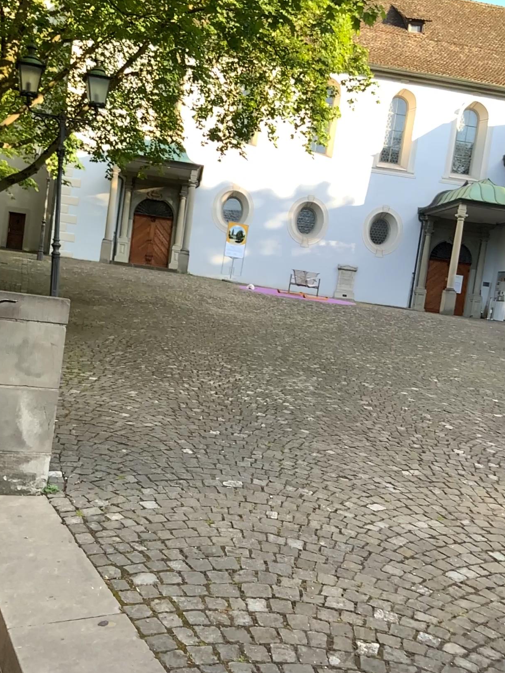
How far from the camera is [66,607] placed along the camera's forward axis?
2027 mm

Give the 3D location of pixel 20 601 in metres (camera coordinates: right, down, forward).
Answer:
(-0.72, 0.82, 2.04)

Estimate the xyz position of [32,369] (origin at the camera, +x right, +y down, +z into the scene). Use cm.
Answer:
(-103, 16, 307)

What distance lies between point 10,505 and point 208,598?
1094mm

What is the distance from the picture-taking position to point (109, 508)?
295 cm

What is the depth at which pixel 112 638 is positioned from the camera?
74.1 inches

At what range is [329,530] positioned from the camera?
307 centimetres

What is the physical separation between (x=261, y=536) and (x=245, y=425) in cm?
203

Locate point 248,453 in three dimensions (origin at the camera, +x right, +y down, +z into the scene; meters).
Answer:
(-0.02, 0.74, 4.21)

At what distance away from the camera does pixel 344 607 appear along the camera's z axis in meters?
2.33

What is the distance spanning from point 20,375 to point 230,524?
1178 millimetres

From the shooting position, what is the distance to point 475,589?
8.74ft

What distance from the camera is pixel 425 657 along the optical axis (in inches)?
82.0

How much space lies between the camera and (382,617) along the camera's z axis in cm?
231

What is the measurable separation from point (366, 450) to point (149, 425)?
153 centimetres

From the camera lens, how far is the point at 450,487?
407 cm
